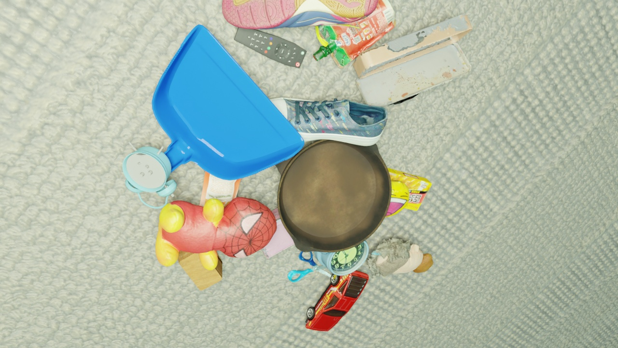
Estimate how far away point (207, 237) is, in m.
0.742
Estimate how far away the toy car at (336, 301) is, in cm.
105.8
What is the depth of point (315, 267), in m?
1.002
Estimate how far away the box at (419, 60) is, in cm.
79.7
